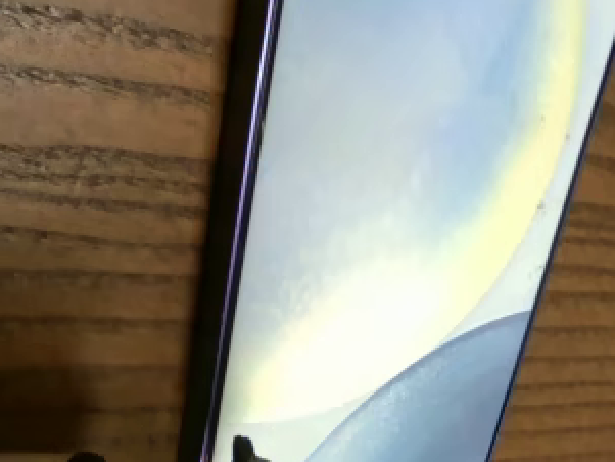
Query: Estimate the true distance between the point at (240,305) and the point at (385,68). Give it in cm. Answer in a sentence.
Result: That's roughly 4.1 cm.
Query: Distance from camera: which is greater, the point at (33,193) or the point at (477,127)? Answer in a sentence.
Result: My answer is the point at (477,127).
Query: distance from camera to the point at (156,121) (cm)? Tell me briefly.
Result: Somewhere near 9.0 cm.
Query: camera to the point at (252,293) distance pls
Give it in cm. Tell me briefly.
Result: 10.1 cm from the camera.
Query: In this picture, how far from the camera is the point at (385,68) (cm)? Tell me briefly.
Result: About 10.2 cm.
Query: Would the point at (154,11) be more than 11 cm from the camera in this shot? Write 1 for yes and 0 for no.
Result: 0
